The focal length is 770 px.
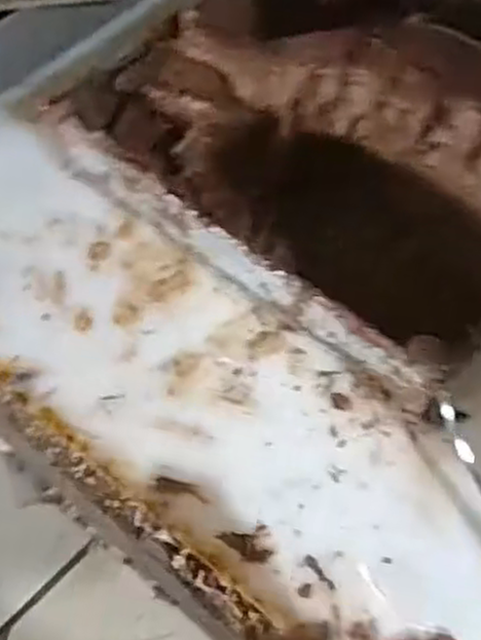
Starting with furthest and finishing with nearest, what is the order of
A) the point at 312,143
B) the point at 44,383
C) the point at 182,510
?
the point at 312,143
the point at 44,383
the point at 182,510

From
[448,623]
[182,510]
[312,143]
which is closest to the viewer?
[448,623]

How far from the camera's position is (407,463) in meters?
0.549

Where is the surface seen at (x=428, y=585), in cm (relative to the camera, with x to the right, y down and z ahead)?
(12.1, 17.2, 49.8)

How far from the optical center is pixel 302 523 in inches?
20.60

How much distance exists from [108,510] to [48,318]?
0.174 metres

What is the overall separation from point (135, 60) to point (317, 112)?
17.1 centimetres

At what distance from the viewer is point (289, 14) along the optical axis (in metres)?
0.838

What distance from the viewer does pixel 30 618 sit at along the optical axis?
53.85 inches

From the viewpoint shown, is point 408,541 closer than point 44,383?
Yes

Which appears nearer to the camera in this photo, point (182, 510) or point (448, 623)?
point (448, 623)

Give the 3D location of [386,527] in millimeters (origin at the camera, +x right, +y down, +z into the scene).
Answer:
(99, 141, 522)

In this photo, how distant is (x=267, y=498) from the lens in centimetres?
53.5

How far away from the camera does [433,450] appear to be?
0.555 metres

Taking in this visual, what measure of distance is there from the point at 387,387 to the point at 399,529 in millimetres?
106

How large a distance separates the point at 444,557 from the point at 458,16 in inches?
21.27

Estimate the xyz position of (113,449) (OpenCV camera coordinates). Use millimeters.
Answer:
(-93, 95, 558)

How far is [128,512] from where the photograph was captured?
543 millimetres

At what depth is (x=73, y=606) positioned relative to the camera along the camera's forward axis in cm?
139.2

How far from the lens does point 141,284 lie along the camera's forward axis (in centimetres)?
64.4

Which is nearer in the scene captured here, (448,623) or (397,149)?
(448,623)

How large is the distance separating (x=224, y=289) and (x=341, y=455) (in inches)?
6.87

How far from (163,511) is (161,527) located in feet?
0.037
